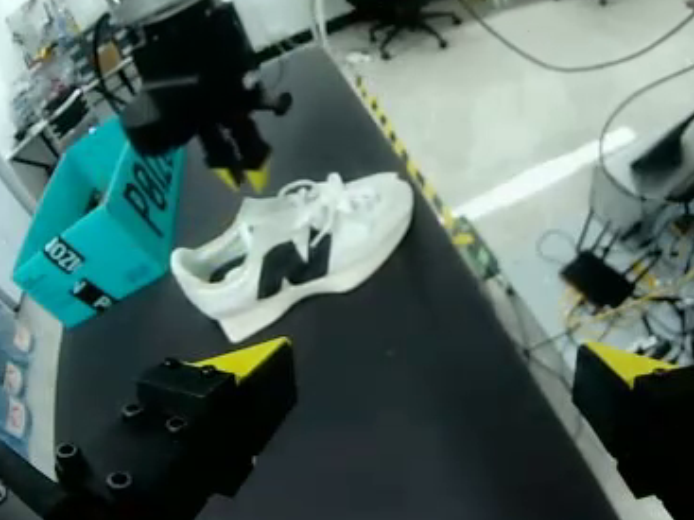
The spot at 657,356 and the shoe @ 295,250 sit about 868 millimetres from each other.
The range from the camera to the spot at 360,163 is 586 millimetres.
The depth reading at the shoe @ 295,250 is 428 millimetres.
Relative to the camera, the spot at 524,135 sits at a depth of 1580 millimetres.
